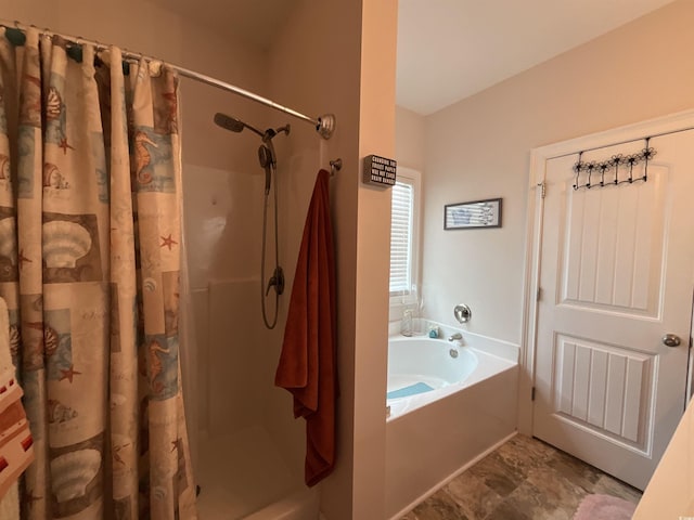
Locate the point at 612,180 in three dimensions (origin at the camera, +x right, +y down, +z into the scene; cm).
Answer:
(163, -49, 168)

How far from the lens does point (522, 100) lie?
2078mm

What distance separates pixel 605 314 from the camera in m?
1.70

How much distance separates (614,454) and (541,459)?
395 millimetres

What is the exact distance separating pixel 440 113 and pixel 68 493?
3.27 m

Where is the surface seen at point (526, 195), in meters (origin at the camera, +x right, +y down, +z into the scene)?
(1.36, -0.49, 2.07)

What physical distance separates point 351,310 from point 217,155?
138cm

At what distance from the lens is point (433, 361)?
2.51 meters

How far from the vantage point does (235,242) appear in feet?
6.10

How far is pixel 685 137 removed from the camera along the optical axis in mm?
1437

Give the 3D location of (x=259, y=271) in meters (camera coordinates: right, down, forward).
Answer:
(-0.61, 0.08, 1.92)

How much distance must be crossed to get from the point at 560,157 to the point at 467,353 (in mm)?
1616

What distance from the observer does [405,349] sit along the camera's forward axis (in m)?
2.53

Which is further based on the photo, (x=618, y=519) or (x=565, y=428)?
(x=565, y=428)

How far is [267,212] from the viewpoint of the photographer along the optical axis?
1.73 meters

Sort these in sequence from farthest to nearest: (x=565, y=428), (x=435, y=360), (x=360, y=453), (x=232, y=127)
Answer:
(x=435, y=360) → (x=565, y=428) → (x=232, y=127) → (x=360, y=453)

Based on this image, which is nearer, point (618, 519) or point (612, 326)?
point (618, 519)

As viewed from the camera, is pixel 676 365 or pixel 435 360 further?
pixel 435 360

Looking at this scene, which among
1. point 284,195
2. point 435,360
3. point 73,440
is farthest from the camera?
point 435,360

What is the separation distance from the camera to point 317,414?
1.11 meters

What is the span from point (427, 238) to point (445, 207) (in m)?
0.36

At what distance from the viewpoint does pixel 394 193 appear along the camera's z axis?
104 inches

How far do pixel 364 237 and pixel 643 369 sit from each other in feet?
6.05
